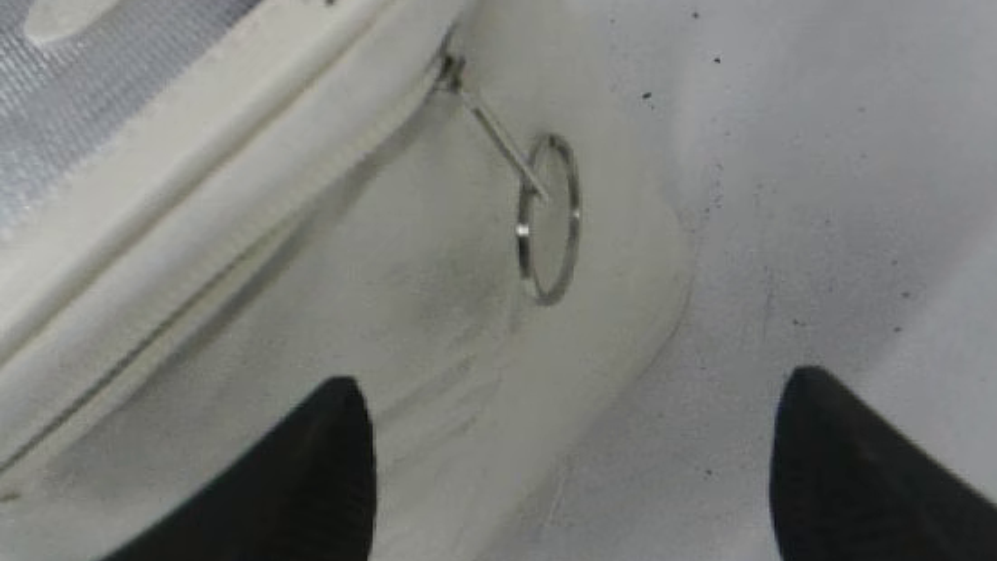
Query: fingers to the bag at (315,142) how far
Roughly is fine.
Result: 5 centimeters
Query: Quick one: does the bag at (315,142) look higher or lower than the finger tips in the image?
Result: higher
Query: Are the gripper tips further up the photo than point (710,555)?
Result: yes
